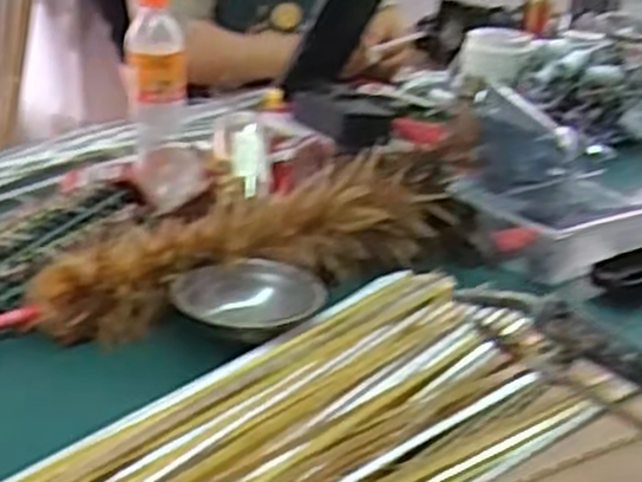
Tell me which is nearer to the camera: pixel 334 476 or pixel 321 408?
pixel 334 476

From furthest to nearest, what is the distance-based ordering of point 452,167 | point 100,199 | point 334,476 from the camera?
point 452,167 → point 100,199 → point 334,476

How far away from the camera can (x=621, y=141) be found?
56.33 inches

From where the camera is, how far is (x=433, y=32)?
1.872m

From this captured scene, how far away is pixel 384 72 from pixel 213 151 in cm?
67.5

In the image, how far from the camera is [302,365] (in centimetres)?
70.1

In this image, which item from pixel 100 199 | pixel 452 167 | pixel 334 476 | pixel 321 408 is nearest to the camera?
pixel 334 476

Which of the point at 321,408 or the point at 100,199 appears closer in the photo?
the point at 321,408

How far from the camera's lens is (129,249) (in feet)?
2.667

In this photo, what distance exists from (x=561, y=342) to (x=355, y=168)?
2.218 feet

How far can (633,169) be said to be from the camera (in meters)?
1.441

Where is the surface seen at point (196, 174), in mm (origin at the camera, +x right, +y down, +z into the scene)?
(-130, -69, 947)

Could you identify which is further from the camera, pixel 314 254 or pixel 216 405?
pixel 314 254

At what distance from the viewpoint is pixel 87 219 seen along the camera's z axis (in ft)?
2.942

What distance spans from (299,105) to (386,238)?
244mm

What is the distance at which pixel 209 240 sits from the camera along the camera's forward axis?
853 mm

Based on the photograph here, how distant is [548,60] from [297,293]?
84.0cm

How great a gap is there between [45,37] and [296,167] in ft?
6.626

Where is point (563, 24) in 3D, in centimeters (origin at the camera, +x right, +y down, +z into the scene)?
(54.4, -48.5, 207.3)

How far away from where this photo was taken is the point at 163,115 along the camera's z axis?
42.61 inches

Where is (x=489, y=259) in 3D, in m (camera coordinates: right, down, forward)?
(0.178, 0.020, 0.968)

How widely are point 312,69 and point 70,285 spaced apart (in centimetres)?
46.1

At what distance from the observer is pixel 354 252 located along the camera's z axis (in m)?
0.903
